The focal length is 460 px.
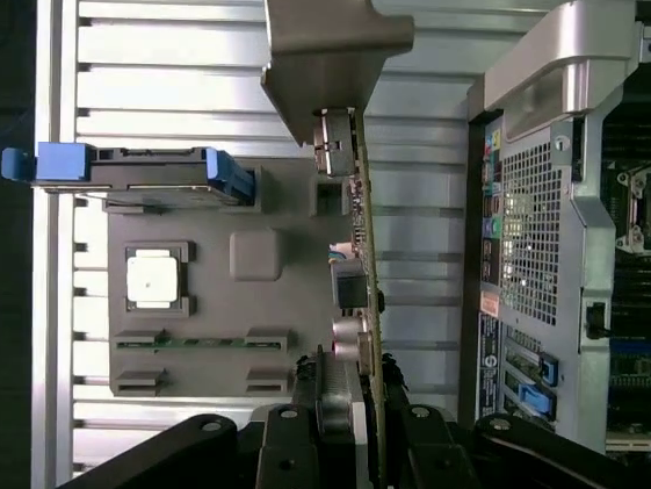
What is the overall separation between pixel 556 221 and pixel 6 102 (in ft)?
4.84

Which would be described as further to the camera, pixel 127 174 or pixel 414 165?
pixel 414 165

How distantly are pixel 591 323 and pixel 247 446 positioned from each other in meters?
0.21

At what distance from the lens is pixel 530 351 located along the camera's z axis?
30.4cm

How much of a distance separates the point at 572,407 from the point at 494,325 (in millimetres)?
149

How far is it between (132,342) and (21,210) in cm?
114.5

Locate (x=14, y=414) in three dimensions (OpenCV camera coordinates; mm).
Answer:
(-881, 481, 1286)

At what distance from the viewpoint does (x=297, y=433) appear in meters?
0.10

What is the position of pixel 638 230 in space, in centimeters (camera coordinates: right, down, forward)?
(26.6, -1.2, 38.4)

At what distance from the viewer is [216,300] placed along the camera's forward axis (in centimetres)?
40.1

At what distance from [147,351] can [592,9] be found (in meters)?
0.38

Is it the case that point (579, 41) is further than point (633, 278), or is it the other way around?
point (633, 278)

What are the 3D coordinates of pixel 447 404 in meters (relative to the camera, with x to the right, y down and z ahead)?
(0.109, 0.143, 0.408)

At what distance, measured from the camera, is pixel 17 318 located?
50.33 inches

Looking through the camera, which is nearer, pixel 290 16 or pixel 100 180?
pixel 290 16

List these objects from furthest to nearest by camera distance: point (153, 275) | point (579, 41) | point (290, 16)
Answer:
point (153, 275), point (579, 41), point (290, 16)

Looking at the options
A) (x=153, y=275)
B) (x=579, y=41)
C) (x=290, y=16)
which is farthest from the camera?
(x=153, y=275)

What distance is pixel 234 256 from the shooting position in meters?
0.26

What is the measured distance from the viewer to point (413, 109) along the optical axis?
40.2 centimetres

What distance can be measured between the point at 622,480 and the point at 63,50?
48.1 centimetres

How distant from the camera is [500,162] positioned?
35.2 centimetres

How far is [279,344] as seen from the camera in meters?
0.38

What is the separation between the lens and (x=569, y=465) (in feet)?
0.29
